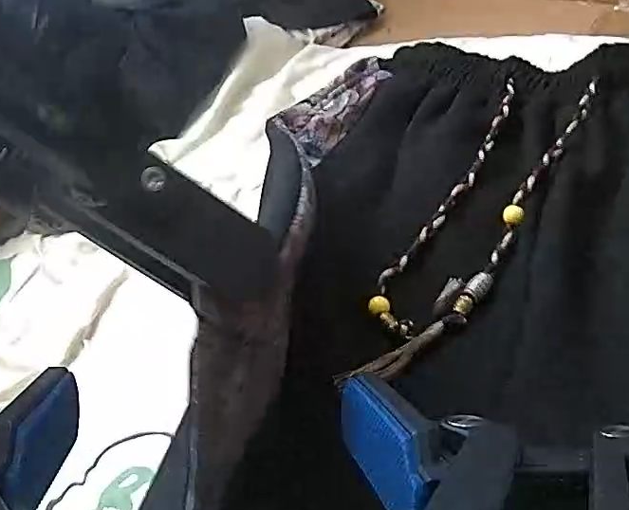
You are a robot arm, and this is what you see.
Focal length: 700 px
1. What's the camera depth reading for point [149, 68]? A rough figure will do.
67 cm
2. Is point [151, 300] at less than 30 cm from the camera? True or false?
false
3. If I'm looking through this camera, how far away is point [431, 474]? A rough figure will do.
9 cm
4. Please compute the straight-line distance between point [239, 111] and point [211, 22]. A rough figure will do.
11 cm
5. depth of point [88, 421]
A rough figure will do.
43 cm
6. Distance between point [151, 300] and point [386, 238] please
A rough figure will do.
18 cm
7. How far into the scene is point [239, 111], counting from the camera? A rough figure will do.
65 cm
